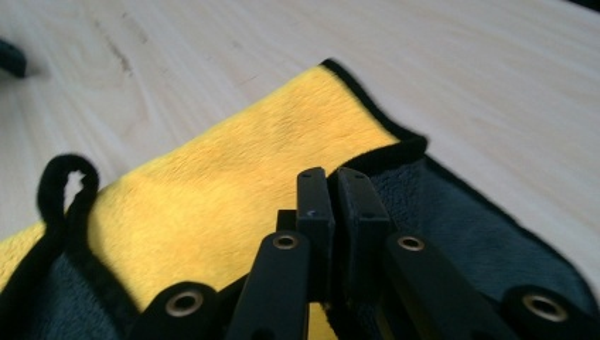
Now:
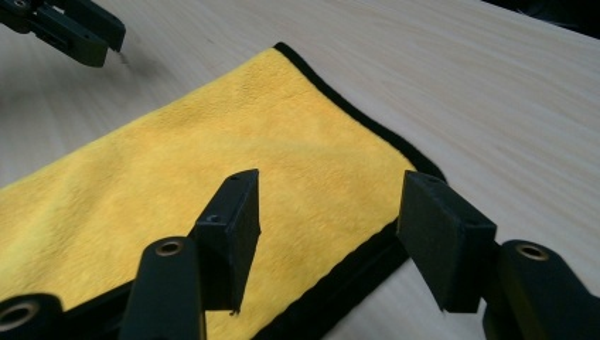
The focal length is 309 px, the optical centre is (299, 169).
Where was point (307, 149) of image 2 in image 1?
hidden
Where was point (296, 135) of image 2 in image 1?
hidden
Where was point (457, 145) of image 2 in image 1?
[593, 226]
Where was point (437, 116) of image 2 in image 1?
[554, 176]
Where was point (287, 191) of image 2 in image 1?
hidden
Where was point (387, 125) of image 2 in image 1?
[483, 186]
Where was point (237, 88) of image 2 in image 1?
[277, 124]
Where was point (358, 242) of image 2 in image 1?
out of view
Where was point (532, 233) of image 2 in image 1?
out of view
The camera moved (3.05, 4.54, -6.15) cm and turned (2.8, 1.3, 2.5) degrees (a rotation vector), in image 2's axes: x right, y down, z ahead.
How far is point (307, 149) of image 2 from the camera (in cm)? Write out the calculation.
In image 1: hidden, so can't triangulate
Estimated depth ≈ 20.6 cm
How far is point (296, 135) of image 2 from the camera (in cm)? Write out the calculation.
In image 1: hidden, so can't triangulate
Estimated depth ≈ 21.4 cm
